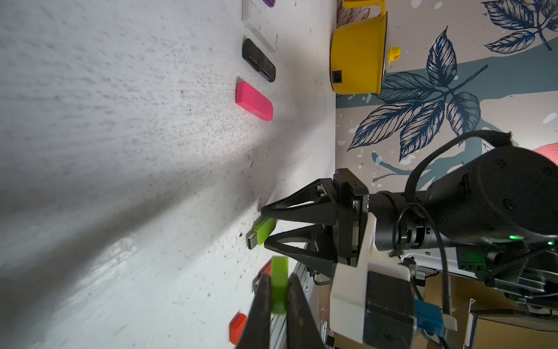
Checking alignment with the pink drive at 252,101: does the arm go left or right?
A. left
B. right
A.

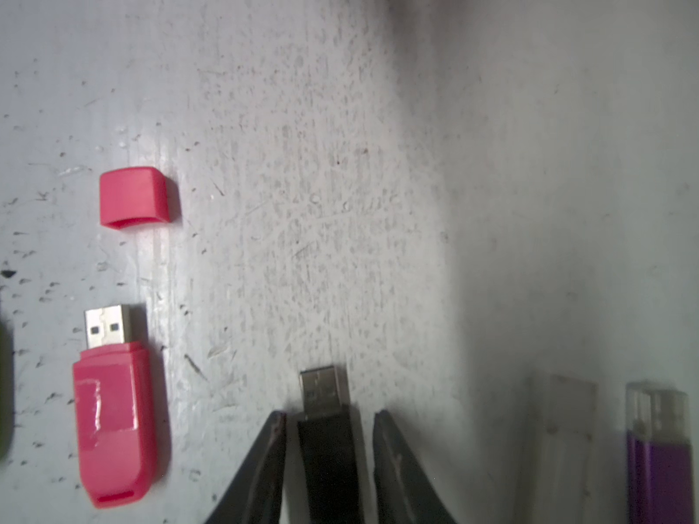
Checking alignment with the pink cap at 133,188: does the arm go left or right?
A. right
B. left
B.

